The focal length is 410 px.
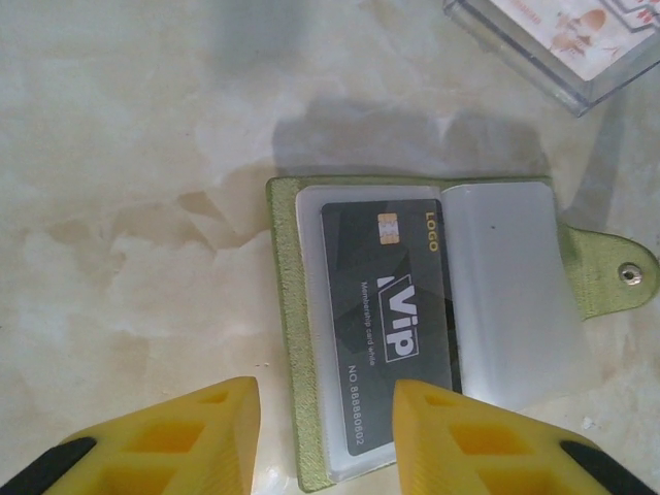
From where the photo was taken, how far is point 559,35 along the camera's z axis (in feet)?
0.656

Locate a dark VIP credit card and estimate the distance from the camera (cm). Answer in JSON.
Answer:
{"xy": [387, 330], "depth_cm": 14.8}

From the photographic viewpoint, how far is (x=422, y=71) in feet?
0.582

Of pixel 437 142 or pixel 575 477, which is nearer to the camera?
pixel 575 477

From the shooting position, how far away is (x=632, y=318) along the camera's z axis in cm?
23.8

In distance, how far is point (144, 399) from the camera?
0.119 metres

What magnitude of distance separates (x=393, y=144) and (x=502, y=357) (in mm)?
101

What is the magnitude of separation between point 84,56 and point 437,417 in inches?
5.28

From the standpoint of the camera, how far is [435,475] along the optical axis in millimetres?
64

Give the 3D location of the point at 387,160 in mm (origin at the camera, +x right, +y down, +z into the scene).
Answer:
(26, -37, 165)

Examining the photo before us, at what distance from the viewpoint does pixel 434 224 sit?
0.524 ft

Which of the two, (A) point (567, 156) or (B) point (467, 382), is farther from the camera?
(A) point (567, 156)

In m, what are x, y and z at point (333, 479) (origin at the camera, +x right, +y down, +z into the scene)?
(0.004, 0.080, 0.142)

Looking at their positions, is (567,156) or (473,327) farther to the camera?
(567,156)

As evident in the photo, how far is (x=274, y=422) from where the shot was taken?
0.136 meters

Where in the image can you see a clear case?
(548, 47)

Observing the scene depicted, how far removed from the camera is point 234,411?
7.4 cm

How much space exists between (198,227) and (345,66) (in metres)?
0.087

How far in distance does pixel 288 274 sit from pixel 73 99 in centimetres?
8.3
